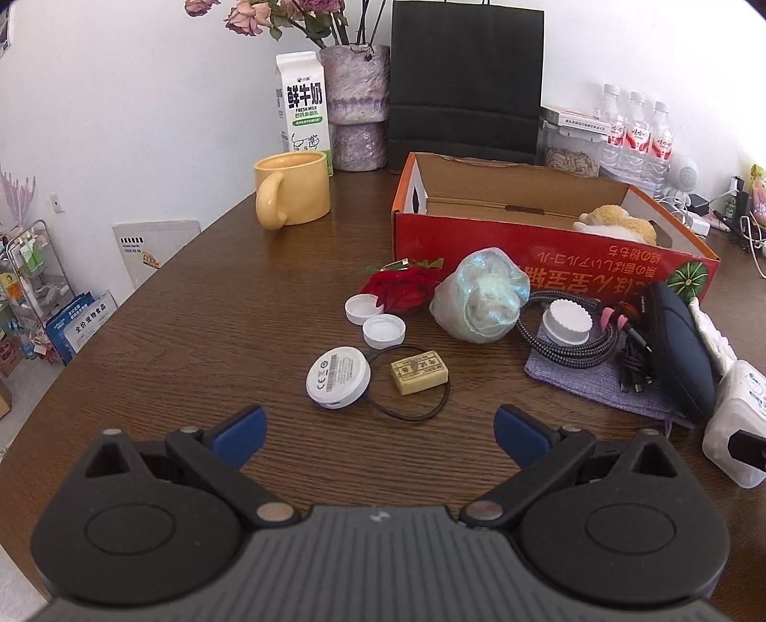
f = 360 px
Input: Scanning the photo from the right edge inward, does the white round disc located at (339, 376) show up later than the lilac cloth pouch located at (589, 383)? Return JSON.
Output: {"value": "yes"}
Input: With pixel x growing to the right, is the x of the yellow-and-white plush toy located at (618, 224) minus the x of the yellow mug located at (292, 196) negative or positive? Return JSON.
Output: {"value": "positive"}
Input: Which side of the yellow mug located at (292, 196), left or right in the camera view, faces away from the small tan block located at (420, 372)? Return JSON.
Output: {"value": "left"}
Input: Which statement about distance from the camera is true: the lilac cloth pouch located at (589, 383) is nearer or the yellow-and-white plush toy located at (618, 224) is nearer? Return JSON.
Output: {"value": "the lilac cloth pouch is nearer"}
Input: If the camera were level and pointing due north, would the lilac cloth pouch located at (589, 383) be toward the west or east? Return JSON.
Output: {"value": "east"}
